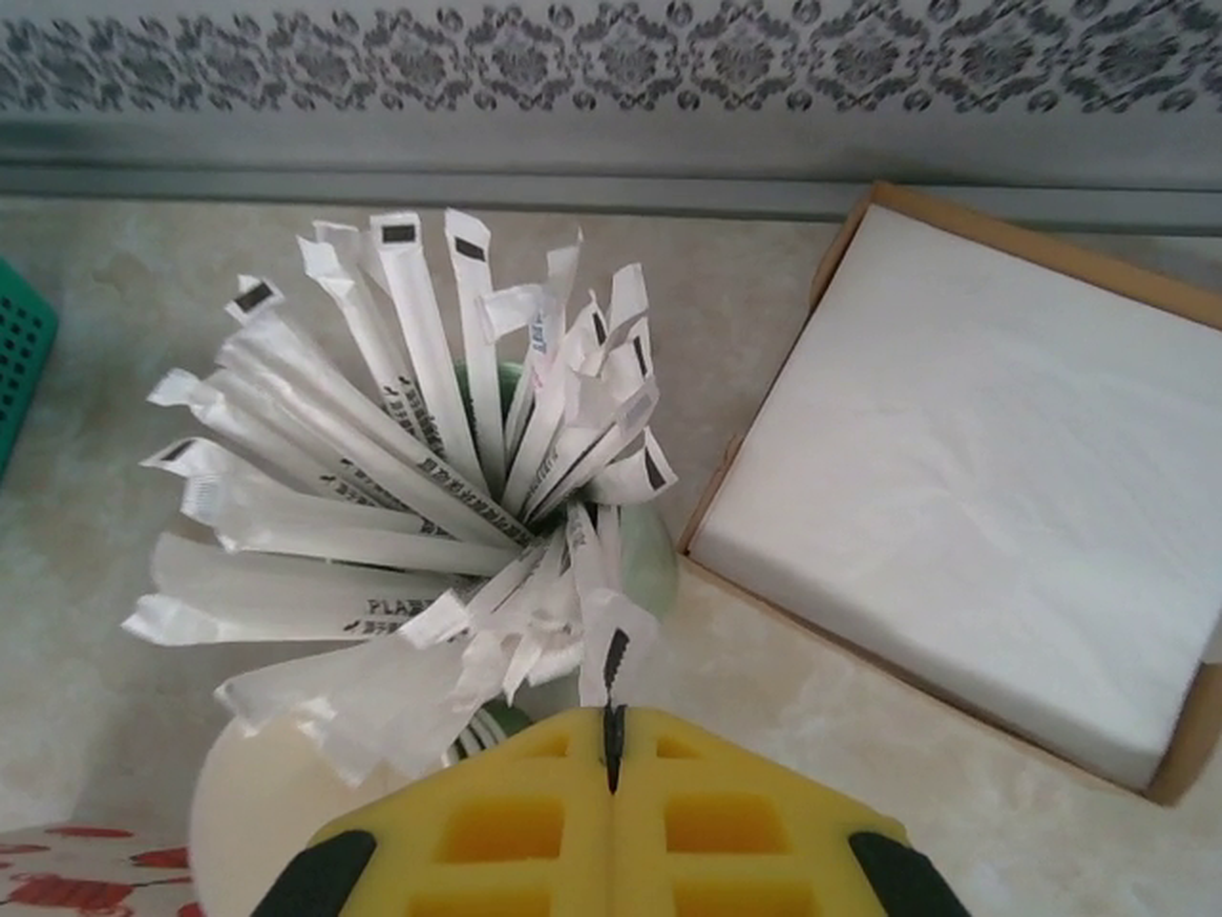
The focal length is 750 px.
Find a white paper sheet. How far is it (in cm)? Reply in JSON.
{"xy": [974, 482], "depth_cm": 33.0}
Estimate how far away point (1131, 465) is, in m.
0.318
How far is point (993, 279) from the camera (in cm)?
35.2
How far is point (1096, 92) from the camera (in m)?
0.363
